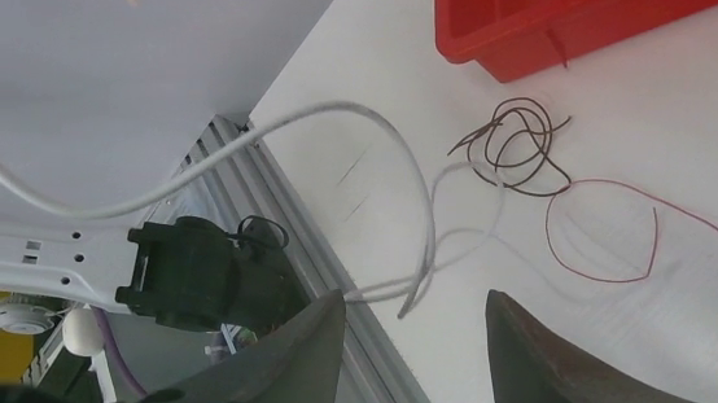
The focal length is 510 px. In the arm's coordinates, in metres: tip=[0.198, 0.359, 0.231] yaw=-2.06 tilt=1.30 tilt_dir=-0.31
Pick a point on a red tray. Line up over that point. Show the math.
Red tray: pixel (499, 25)
Where the gripper would land: (608, 379)
Offset right in the picture ≈ -0.018 m
Offset up in the picture ≈ 0.225 m
Picture right, in the arm's axes = (cos(yaw), sin(yaw)) = (cos(-2.06), sin(-2.06)) = (-0.470, -0.883)
Picture up, in the arm's axes = (-sin(yaw), cos(yaw)) = (0.883, -0.470)
Move = offset right × picture right + offset up × picture up = -0.018 × (-0.470, -0.883) + 0.225 × (0.883, -0.470) = (0.207, -0.090) m
Target = tip + move = (0.198, 0.359) + (0.207, -0.090) = (0.405, 0.269) m
Distance to move = √(0.207² + (-0.090)²) = 0.226 m
Lined up before the move (within 0.02 m)? 0.226 ≥ 0.02, so no
